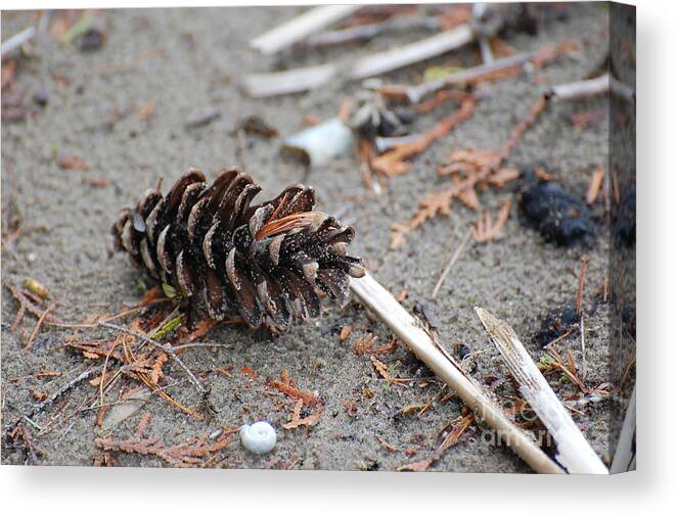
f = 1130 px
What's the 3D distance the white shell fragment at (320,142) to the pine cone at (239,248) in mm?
106 mm

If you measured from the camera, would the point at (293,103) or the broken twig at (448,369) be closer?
the broken twig at (448,369)

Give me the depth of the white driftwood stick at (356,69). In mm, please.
515 mm

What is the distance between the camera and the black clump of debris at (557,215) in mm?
435 mm

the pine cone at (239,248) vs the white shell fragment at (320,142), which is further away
the white shell fragment

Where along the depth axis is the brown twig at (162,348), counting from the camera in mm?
400 mm

